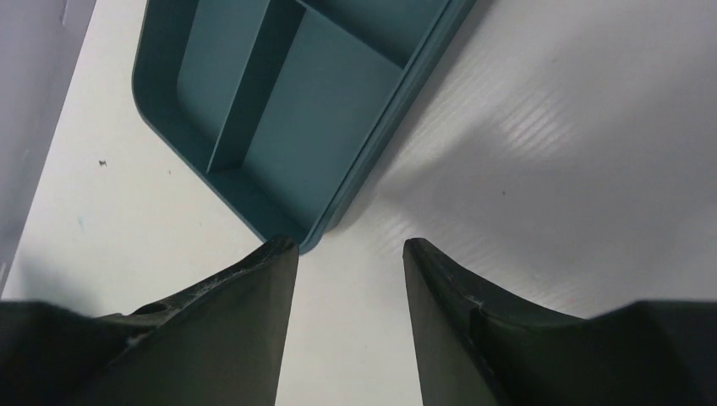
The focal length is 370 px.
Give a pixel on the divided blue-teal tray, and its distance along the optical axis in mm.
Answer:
(287, 110), 196 mm

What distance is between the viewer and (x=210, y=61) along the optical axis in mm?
215

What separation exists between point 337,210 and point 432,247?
0.05m

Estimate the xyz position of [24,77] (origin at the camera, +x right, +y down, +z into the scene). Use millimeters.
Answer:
(-268, -100, 293)

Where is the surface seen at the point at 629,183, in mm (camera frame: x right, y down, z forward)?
(97, -6, 128)

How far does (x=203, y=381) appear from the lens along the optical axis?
0.06m

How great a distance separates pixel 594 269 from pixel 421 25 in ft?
0.39

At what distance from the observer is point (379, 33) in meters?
0.16

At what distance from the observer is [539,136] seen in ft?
0.46

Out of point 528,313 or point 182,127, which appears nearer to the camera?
point 528,313

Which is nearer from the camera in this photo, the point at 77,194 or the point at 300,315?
the point at 300,315

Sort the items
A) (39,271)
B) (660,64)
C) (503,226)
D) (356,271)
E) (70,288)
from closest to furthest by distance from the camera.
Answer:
1. (660,64)
2. (503,226)
3. (356,271)
4. (70,288)
5. (39,271)

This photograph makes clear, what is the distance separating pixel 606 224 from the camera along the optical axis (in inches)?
5.27

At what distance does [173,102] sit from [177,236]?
0.326 ft

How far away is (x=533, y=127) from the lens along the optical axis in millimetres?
140

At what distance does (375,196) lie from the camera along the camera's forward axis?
18.0cm

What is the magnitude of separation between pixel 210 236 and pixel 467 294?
0.683 ft

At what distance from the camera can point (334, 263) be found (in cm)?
20.1
